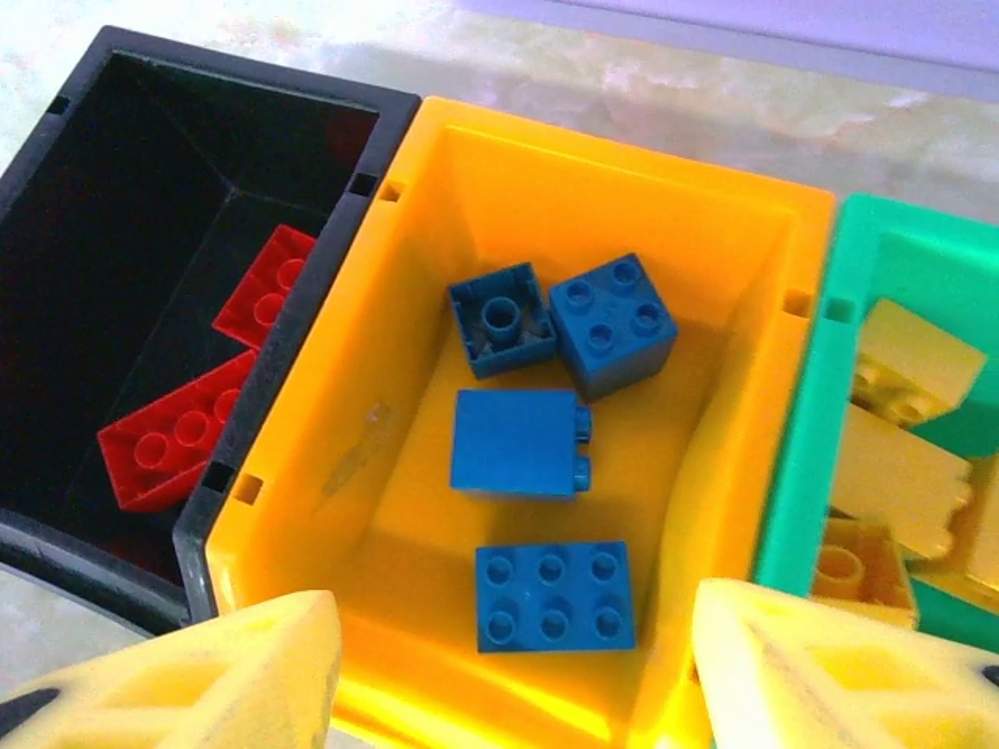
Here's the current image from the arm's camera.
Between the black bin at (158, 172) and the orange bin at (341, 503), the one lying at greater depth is the black bin.
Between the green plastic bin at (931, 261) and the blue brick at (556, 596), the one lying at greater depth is the blue brick.
